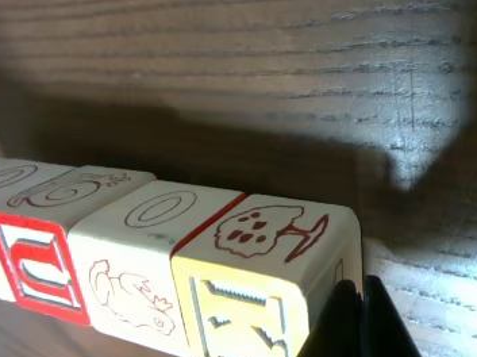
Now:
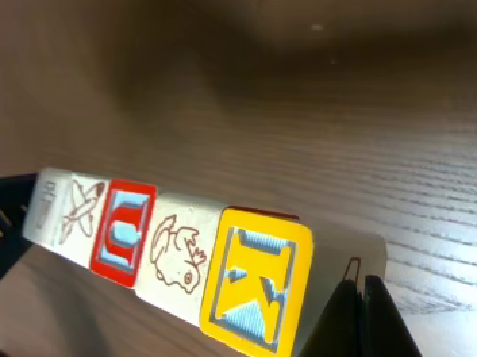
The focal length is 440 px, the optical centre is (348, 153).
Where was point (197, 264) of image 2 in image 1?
moved
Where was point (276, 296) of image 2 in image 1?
moved
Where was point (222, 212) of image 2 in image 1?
moved
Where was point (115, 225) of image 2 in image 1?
moved
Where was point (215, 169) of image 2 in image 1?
hidden
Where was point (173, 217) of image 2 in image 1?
moved
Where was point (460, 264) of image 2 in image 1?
hidden
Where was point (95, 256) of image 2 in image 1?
moved
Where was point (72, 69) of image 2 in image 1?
out of view
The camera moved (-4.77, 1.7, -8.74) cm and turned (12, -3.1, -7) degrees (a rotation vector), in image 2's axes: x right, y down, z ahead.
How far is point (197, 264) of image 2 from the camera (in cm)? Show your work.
Match in image 1: it moved, so can't triangulate
Depth by eye ≈ 11.4 cm
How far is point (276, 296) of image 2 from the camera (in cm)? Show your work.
Match in image 1: it moved, so can't triangulate
Depth by eye ≈ 9.7 cm
